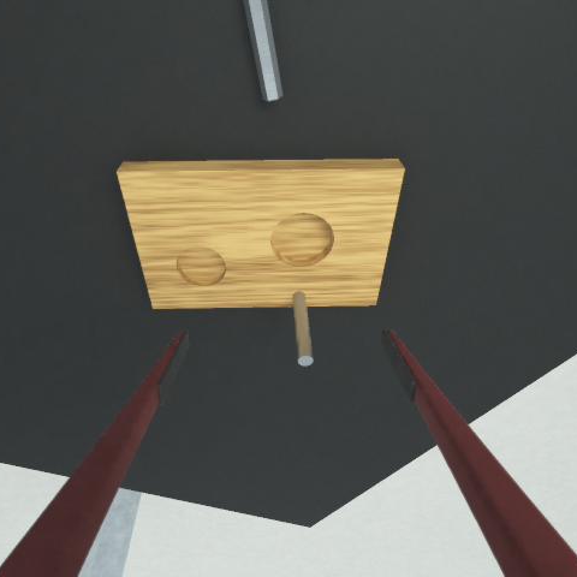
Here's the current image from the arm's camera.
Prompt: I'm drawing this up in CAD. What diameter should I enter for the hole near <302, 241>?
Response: About 0.037 metres

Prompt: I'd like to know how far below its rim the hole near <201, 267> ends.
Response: About 0.006 metres

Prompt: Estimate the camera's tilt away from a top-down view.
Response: About 39°

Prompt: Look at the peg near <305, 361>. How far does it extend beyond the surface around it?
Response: About 0.054 metres

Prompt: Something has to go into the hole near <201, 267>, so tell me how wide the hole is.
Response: About 0.030 metres

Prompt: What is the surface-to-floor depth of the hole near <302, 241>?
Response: About 0.008 metres

